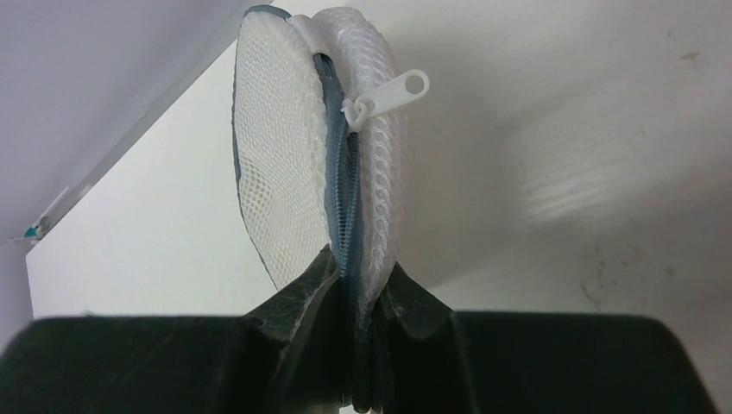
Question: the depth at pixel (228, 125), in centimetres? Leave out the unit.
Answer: 29.4

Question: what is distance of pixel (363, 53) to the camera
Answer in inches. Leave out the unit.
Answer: 4.6

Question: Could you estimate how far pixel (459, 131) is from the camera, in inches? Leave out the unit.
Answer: 7.4

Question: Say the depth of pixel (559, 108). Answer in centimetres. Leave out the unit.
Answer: 16.1

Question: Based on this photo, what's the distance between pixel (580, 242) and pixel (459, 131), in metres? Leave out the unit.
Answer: 0.075

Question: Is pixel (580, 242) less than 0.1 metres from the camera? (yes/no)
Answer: no

